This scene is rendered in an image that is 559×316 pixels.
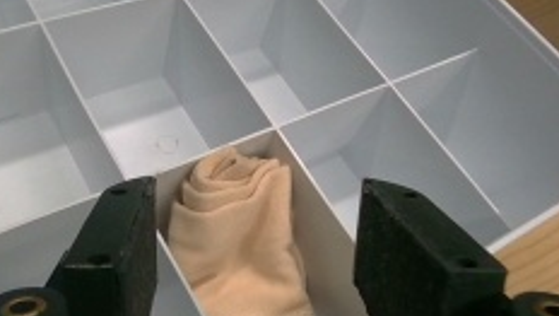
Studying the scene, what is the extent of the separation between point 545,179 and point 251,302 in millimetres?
142

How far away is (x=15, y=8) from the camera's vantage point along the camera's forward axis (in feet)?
0.738

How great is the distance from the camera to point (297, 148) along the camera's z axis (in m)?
0.231

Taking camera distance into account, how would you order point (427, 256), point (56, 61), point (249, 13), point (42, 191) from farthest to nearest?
point (249, 13) > point (42, 191) > point (56, 61) > point (427, 256)

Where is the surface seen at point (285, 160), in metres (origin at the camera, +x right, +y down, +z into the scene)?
(0.002, 0.001, 0.201)

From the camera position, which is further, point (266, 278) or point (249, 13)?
point (249, 13)

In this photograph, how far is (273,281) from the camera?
0.195 meters

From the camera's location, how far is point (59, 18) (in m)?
0.199

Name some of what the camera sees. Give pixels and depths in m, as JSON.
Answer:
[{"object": "rolled sock", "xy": [242, 264], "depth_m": 0.195}, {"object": "grey tray", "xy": [540, 104], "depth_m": 0.247}]

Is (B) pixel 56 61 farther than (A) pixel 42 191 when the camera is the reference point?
No

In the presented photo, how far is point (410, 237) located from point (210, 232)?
10.6cm

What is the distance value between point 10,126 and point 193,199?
0.354 feet

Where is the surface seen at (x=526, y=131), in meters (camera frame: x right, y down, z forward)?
(0.110, -0.011, 0.255)

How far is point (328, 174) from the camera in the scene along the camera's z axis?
0.266m

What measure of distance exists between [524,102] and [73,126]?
0.199 metres

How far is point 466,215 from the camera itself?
0.221 meters

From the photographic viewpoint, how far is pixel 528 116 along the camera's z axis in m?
0.253

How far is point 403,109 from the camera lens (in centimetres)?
23.1
